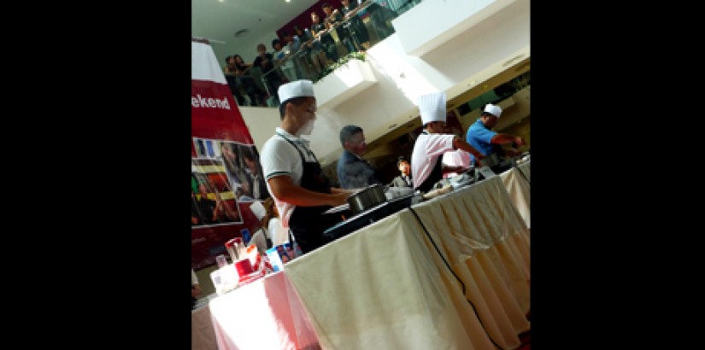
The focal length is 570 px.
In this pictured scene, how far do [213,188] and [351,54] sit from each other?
429cm

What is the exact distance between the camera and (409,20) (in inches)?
353

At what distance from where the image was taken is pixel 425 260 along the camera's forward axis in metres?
1.81

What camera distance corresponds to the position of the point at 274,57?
32.2 ft

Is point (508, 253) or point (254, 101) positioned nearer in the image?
point (508, 253)

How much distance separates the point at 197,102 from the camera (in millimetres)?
6359

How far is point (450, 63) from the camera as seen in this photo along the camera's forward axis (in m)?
9.32

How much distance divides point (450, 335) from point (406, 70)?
8199mm

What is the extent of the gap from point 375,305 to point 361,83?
790 centimetres

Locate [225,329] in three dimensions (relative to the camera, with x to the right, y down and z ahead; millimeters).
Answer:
(-560, 678, 2512)

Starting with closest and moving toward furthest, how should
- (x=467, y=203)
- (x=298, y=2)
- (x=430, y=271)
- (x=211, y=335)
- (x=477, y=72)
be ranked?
(x=430, y=271) → (x=467, y=203) → (x=211, y=335) → (x=477, y=72) → (x=298, y=2)

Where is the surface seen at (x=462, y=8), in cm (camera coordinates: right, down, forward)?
(164, -249, 851)

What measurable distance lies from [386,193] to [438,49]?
23.9 ft

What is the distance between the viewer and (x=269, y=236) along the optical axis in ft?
20.1

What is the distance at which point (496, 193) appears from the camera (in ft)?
8.73

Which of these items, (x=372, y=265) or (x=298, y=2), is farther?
(x=298, y=2)

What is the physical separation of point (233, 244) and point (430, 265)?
1.83 meters

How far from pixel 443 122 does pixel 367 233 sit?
2.58 m

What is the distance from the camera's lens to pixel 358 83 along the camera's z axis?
9367mm

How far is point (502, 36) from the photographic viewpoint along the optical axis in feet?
29.0

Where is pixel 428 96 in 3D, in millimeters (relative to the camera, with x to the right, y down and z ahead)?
(569, -591, 4273)

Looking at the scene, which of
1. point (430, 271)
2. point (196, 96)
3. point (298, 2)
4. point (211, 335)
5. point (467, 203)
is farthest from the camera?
point (298, 2)

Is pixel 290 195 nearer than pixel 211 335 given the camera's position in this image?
Yes
